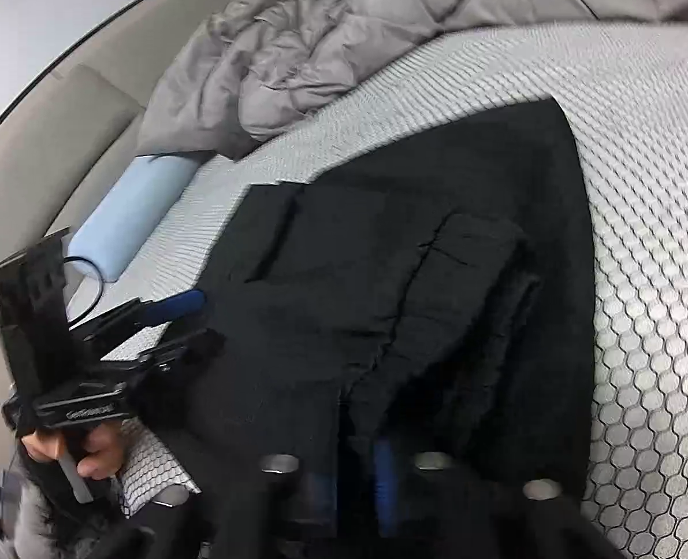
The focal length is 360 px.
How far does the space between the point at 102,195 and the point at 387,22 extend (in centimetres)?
111.0

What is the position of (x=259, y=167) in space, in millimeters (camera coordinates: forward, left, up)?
(572, 140, 189)

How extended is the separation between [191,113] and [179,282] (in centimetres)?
56.3

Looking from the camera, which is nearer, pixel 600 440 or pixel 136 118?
pixel 600 440

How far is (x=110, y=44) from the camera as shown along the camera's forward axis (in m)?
1.00

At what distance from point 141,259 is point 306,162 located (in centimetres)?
53.9

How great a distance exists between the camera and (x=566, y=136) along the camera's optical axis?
0.18 meters

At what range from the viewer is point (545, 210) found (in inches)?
6.44

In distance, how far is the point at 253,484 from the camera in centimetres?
7.0

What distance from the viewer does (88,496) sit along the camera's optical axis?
0.673 ft

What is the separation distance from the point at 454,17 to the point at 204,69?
68.2 cm

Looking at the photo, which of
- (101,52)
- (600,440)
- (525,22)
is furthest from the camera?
(101,52)

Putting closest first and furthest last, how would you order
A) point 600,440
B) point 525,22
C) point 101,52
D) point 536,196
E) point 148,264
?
point 600,440, point 536,196, point 525,22, point 148,264, point 101,52

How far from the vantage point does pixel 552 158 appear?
0.18 meters

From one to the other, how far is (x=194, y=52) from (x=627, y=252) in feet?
3.49

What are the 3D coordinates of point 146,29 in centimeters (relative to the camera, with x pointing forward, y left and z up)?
(109.8, 84.3, 110.1)

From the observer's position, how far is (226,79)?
2.423 ft

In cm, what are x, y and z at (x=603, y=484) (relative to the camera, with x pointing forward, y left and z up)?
(8.9, -9.6, -7.3)

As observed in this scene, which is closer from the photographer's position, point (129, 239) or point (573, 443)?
point (573, 443)

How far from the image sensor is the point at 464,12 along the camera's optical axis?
40.4cm

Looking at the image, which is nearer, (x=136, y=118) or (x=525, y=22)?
(x=525, y=22)

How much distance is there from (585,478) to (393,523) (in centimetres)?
8.4

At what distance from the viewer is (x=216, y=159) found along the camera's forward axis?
844 mm
